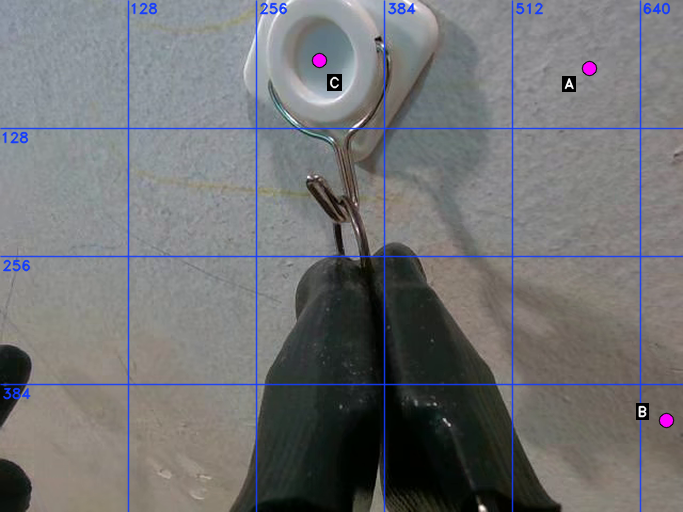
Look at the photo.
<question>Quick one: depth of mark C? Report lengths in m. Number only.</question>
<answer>0.110</answer>
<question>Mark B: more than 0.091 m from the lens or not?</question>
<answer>yes</answer>
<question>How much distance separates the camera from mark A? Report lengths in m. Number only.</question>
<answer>0.093</answer>
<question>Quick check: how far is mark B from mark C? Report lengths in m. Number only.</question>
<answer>0.139</answer>
